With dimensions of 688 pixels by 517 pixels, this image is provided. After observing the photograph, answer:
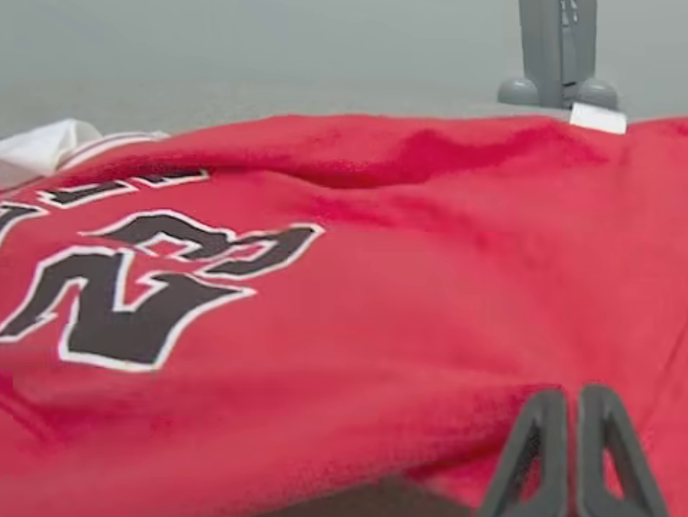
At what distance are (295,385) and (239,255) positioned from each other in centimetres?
6.4

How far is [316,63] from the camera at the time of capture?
0.746m

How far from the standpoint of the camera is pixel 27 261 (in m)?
0.246

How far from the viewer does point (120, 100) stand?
453mm

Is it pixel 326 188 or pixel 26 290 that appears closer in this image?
pixel 26 290

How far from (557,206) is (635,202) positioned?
0.094 feet

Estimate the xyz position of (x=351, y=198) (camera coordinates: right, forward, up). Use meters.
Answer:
(0.003, 0.265, 0.021)

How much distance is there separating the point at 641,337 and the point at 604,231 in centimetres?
5.4

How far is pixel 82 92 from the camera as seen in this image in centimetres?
47.3

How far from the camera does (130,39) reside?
0.819 m

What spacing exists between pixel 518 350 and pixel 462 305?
0.022 metres

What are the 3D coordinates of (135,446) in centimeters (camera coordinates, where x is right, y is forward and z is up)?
(-4.8, 18.5, -4.5)

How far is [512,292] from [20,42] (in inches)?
31.62

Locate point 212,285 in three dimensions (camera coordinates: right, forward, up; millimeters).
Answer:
(-34, 211, -8)

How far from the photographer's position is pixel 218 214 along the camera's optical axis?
26.2 cm

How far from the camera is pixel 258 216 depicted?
0.850ft

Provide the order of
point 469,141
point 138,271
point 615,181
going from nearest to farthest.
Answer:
1. point 138,271
2. point 615,181
3. point 469,141

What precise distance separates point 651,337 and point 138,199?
0.183m

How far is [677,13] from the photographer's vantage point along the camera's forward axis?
0.576m

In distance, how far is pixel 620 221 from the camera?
229 millimetres

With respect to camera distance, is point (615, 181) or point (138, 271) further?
point (615, 181)

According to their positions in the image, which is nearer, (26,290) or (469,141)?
(26,290)

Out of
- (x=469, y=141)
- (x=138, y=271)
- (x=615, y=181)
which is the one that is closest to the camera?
(x=138, y=271)
